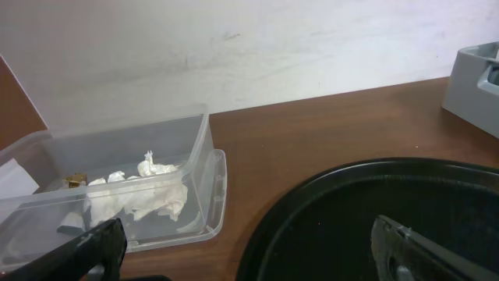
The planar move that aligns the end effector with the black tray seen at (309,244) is 6.4 centimeters right and 14.7 centimeters down.
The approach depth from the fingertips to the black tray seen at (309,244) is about 12.4 centimeters.
